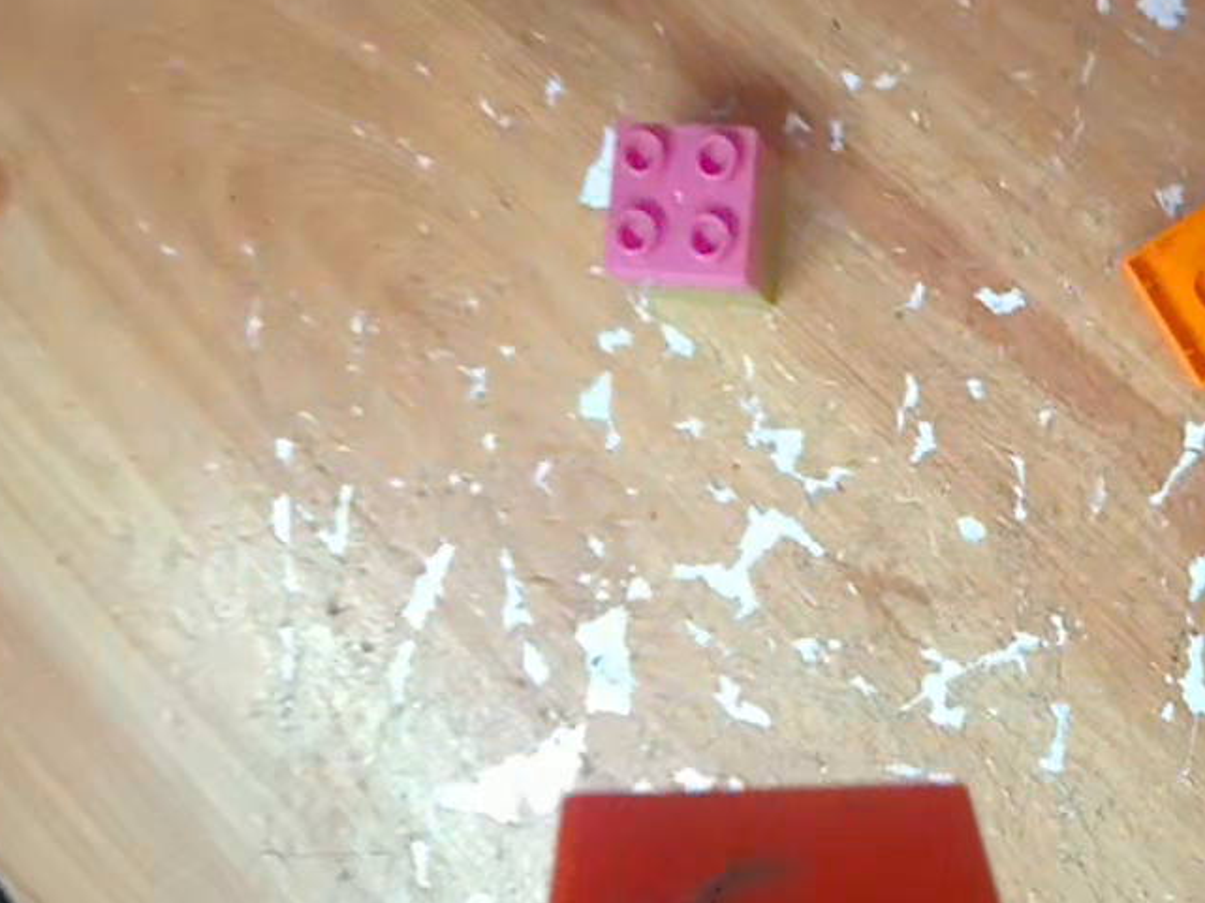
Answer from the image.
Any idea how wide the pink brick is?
3.3 cm.
